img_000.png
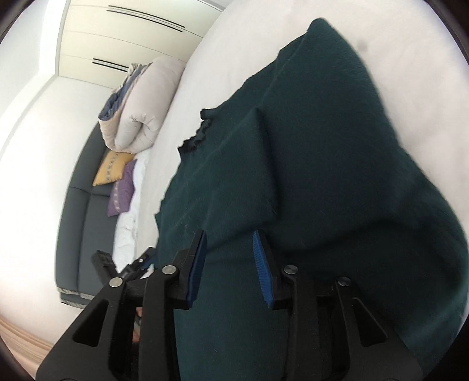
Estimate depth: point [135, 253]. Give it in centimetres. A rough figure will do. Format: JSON {"estimate_cm": 87}
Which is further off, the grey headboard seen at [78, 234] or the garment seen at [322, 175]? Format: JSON {"estimate": "grey headboard"}
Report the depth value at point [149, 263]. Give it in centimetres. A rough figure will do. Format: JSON {"estimate_cm": 33}
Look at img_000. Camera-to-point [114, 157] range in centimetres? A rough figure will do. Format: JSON {"estimate_cm": 122}
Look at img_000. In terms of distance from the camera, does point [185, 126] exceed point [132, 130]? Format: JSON {"estimate": false}
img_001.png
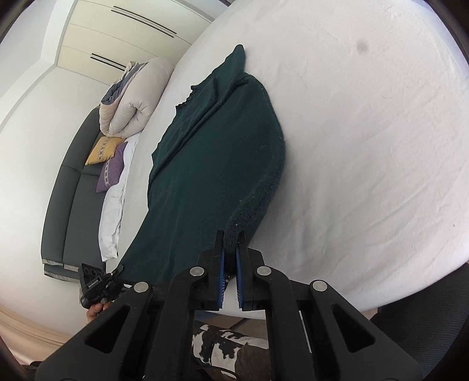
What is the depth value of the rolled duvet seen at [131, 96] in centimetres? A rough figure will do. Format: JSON {"estimate_cm": 104}
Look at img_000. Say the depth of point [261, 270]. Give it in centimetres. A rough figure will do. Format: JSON {"estimate_cm": 9}
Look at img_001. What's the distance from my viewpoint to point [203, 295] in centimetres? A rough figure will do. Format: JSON {"estimate_cm": 7}
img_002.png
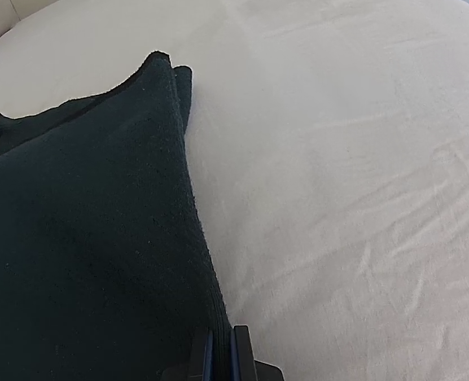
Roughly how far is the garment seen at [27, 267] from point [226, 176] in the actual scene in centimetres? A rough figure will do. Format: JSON {"estimate_cm": 13}
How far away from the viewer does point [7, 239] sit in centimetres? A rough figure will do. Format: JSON {"estimate_cm": 19}
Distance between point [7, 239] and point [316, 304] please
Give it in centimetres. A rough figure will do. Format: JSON {"estimate_cm": 19}
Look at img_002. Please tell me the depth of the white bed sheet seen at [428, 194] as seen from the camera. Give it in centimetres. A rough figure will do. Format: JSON {"estimate_cm": 17}
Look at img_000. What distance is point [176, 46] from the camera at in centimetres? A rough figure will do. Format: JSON {"estimate_cm": 146}
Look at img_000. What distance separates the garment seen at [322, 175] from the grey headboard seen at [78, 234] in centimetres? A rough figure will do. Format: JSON {"estimate_cm": 164}
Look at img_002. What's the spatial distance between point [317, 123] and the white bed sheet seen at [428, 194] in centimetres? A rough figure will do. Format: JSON {"estimate_cm": 9}
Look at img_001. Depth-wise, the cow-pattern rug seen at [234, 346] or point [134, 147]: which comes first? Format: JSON {"estimate": "cow-pattern rug seen at [234, 346]"}
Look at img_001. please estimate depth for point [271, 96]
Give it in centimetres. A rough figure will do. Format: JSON {"estimate_cm": 25}
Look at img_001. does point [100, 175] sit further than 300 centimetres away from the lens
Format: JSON {"estimate": false}
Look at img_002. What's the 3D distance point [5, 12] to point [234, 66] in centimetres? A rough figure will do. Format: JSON {"estimate_cm": 131}
